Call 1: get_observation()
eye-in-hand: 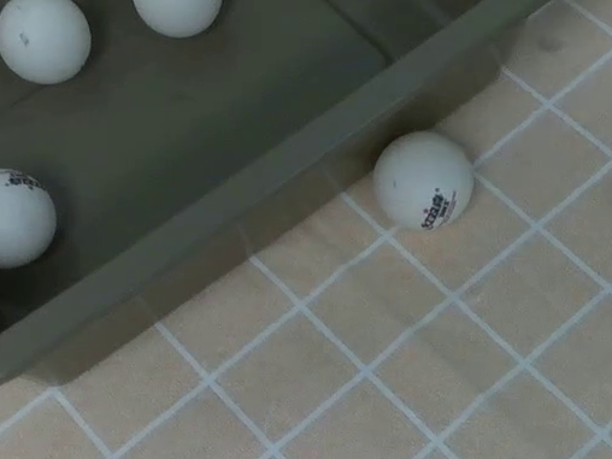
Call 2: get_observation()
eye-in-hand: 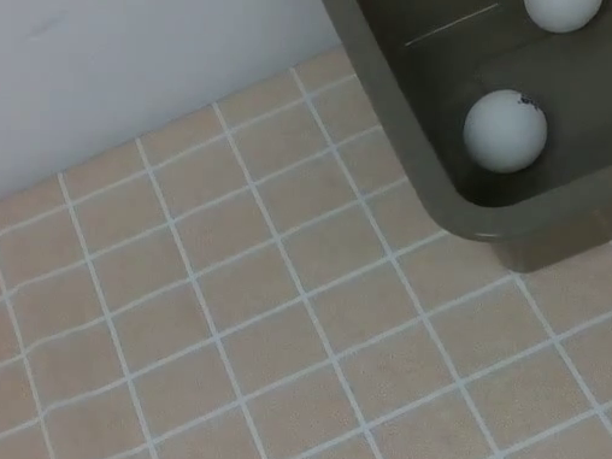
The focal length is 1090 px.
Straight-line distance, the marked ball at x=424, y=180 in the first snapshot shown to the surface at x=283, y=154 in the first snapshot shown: 7.8 centimeters.
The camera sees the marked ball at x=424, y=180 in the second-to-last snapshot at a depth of 42.2 centimeters.
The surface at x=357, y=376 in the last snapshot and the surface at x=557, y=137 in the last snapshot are 16.0 centimeters apart.
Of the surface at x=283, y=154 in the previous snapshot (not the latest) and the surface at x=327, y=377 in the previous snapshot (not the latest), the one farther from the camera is the surface at x=327, y=377 in the previous snapshot (not the latest).
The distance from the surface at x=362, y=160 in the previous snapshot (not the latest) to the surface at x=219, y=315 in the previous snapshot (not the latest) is 8.5 centimeters.
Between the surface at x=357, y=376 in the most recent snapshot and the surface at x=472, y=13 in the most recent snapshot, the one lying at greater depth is the surface at x=472, y=13 in the most recent snapshot.
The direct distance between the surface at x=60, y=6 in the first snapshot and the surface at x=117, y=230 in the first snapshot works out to 10.3 centimeters.
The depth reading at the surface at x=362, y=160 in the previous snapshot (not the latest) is 44.1 centimeters.
